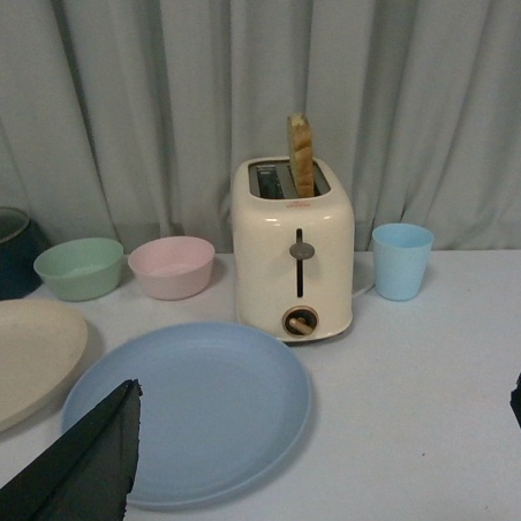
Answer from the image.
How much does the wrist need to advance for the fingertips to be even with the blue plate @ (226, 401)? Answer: About 25.2 centimetres
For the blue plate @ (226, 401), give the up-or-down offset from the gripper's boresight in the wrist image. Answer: 25.7 centimetres down
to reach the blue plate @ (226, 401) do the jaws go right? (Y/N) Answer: N
